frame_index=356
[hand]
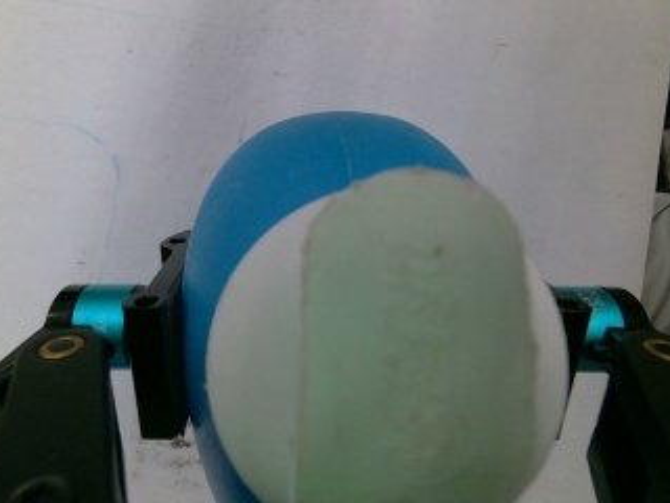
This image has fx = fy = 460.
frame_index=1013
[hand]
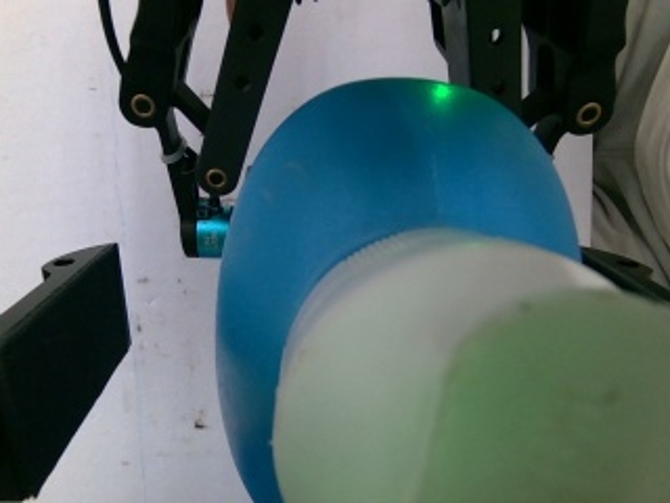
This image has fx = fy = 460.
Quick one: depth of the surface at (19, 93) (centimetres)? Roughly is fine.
About 27 cm
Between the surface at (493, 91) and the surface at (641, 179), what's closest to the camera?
The surface at (493, 91)
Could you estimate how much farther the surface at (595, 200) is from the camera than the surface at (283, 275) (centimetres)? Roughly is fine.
About 37 cm
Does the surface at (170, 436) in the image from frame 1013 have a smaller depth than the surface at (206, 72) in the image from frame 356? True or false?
False
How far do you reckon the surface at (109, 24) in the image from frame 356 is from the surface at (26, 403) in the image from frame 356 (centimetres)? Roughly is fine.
About 26 cm
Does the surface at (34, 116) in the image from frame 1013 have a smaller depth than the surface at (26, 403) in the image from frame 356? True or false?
False
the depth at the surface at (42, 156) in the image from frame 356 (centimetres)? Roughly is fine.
About 24 cm
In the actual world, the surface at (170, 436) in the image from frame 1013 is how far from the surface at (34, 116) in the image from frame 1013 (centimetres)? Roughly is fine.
About 23 cm
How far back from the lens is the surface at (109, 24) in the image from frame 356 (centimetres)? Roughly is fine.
About 25 cm
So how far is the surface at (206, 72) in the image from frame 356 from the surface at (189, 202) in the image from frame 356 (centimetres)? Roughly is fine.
About 8 cm
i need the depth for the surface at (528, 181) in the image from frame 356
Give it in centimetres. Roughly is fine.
About 27 cm
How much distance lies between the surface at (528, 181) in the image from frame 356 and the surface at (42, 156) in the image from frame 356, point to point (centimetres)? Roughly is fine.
About 28 cm
